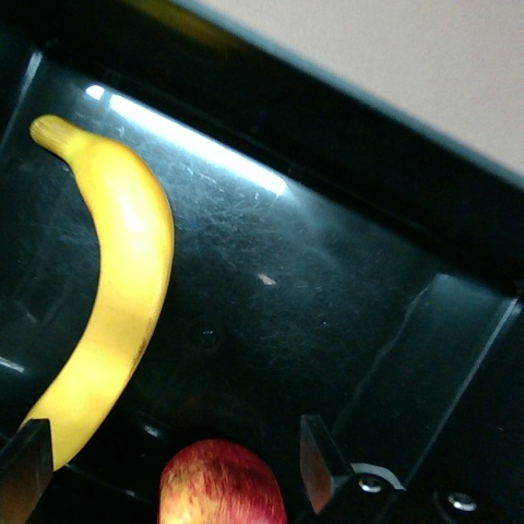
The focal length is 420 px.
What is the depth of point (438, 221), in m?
0.209
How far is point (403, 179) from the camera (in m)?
0.179
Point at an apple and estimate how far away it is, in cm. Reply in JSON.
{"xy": [219, 485], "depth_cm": 19.8}
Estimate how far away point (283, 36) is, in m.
0.224
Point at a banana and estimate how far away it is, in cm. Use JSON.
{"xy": [120, 296], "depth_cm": 20.0}
